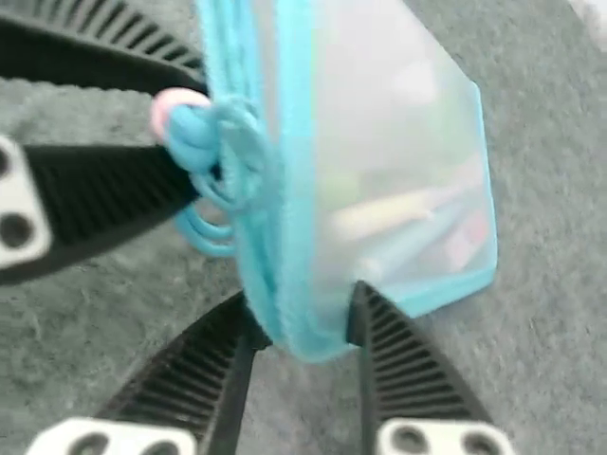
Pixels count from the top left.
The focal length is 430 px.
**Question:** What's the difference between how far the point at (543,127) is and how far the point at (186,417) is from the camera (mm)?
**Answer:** 268mm.

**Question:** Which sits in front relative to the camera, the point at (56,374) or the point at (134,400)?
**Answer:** The point at (134,400).

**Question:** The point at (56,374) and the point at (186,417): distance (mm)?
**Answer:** 148mm.

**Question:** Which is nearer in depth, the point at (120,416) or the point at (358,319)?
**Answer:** The point at (120,416).

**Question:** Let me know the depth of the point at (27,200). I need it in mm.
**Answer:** 87mm.

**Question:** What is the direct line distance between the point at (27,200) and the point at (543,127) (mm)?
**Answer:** 369mm.

